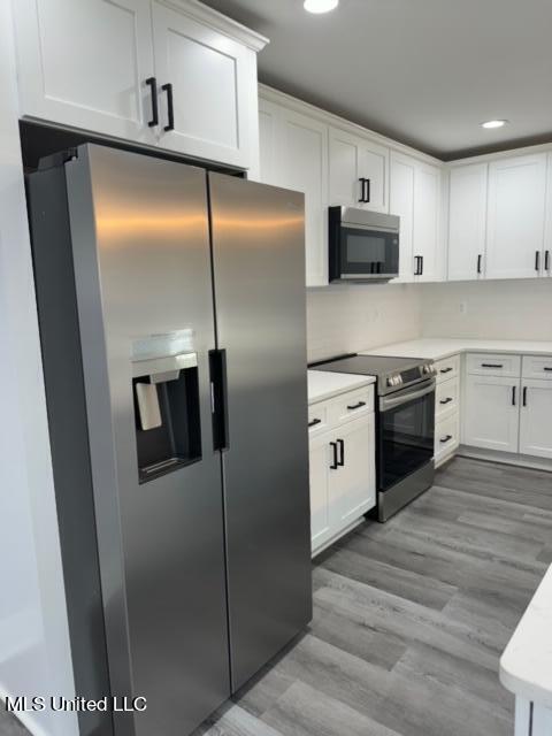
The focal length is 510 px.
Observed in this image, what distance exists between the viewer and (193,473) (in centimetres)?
161

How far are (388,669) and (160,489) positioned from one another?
126 cm

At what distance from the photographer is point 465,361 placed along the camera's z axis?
4.22 metres

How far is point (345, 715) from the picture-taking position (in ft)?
5.93

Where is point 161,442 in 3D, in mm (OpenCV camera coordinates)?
(-357, 232, 1602)

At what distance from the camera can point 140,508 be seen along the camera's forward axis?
144 cm

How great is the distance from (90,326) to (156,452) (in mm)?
464

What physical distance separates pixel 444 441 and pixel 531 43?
8.71 ft

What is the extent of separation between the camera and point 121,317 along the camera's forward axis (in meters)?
1.35

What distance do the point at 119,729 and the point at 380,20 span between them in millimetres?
2723

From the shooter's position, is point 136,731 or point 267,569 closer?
point 136,731

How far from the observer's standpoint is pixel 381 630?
7.39ft

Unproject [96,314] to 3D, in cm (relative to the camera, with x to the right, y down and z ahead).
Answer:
(-46, -14, 132)

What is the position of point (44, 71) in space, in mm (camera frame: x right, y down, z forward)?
(-616, -787, 1363)

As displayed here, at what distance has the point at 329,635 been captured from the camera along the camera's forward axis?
7.30ft

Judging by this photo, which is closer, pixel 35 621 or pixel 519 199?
pixel 35 621

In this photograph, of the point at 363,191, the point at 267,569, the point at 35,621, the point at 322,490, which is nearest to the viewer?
the point at 35,621

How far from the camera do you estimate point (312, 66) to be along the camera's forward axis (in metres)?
2.54

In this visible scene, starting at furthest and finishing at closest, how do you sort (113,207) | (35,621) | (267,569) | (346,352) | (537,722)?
(346,352) > (267,569) > (35,621) > (113,207) > (537,722)

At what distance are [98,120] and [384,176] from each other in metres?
2.47

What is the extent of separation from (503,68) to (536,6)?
0.63 metres

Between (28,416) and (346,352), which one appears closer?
(28,416)

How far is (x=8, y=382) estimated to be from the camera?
4.77 ft
